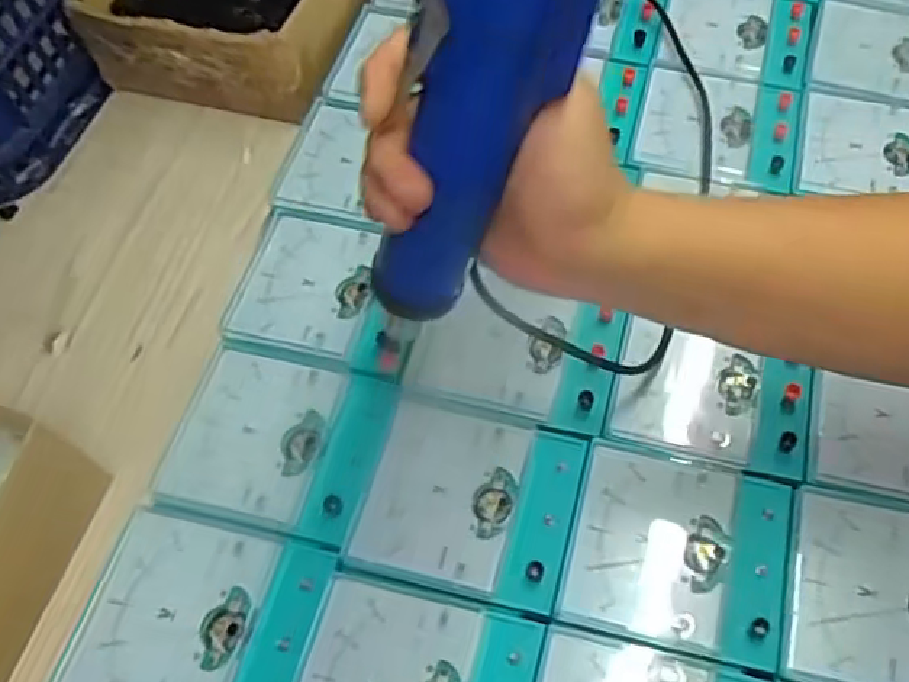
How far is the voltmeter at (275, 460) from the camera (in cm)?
48.6
